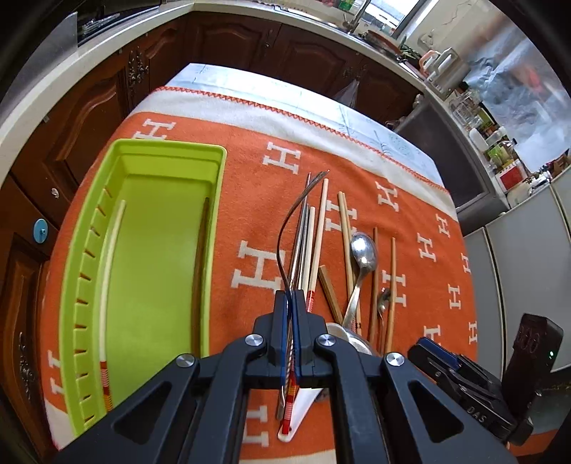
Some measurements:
Would you say point (446, 246) is behind point (187, 157), depth-wise, from the camera's view?
A. Yes B. No
A
what depth is point (310, 241) at
A. 15.8 inches B. 9.0 inches
B
How distant is point (446, 246) from point (136, 382)?
A. 40.4 inches B. 19.8 inches C. 82.5 inches D. 9.7 inches
B
From point (392, 165), how far is point (187, 157)?
A. 24.4 inches B. 13.9 inches C. 7.9 inches
B
